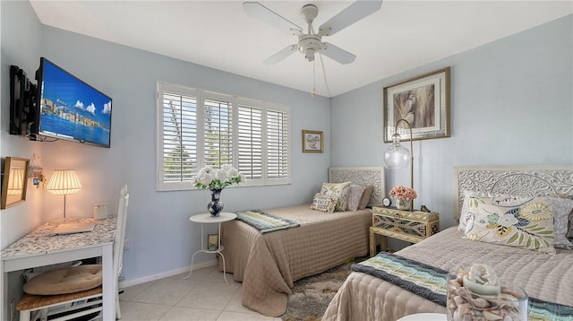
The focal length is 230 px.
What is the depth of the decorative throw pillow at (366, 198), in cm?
331.6
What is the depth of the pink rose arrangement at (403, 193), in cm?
268.6
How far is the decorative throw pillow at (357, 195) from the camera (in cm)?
326.3
